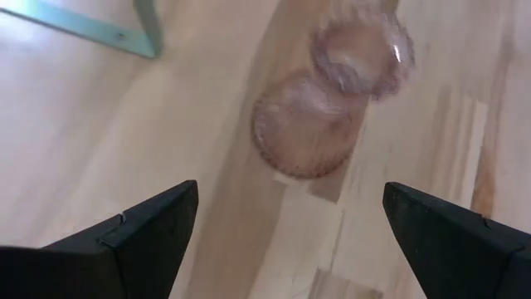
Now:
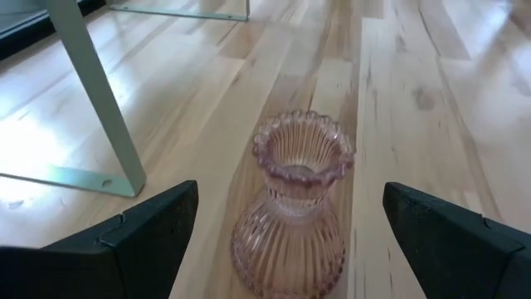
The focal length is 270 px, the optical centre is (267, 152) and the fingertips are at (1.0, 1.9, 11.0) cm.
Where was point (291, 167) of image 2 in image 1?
[338, 65]
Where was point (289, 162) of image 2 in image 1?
[338, 56]
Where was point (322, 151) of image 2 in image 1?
[376, 58]
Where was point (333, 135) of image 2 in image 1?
[396, 50]
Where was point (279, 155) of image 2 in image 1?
[332, 47]
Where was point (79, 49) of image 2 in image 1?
out of view
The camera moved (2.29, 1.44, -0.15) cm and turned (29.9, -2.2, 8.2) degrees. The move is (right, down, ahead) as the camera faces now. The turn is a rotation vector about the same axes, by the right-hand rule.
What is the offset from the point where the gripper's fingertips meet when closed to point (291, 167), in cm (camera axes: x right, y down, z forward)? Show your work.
Same point in image 1: (338, 65)
Lens distortion: small
Without the rotation = (338, 65) rotated by (-29.9, 2.2, -8.2) degrees = (344, 199)
Shift in x = 344 - 291 = 53 px
Pixels from centre = 344 - 267 = 77 px
Depth = (focal length · move right - pixels from centre · move ahead) / shift = (270 · 2.29 - 77 · (-0.15)) / 53 = (618.3 - (-11.55)) / 53 = 629.85 / 53 = 11.9 cm
Right of the camera = (x - centre x) · depth / focal length = (291 - 267) · 11.9 / 270 = 1.1 cm
Down from the camera = (y - centre y) · depth / focal length = (167 - 152) · 11.9 / 270 = 0.7 cm
Offset = (right, down, depth) - fingertips = (1.1, 0.7, 11.9) - (1.0, 1.9, 11.0) = (0.1, -1.2, 0.9) cm
Would closing now pinch that exact spot? maybe
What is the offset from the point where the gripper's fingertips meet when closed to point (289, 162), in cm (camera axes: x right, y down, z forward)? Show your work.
Same point in image 1: (338, 56)
Lens distortion: small
Without the rotation = (338, 56) rotated by (-29.9, 2.2, -8.2) degrees = (342, 191)
Shift in x = 342 - 289 = 53 px
Pixels from centre = 342 - 267 = 75 px
Depth = (focal length · move right - pixels from centre · move ahead) / shift = (270 · 2.29 - 75 · (-0.15)) / 53 = (618.3 - (-11.25)) / 53 = 629.55 / 53 = 11.9 cm
Right of the camera = (x - centre x) · depth / focal length = (289 - 267) · 11.9 / 270 = 1.0 cm
Down from the camera = (y - centre y) · depth / focal length = (162 - 152) · 11.9 / 270 = 0.4 cm
Offset = (right, down, depth) - fingertips = (1.0, 0.4, 11.9) - (1.0, 1.9, 11.0) = (0.0, -1.5, 0.9) cm
Would closing now pinch that exact spot? maybe
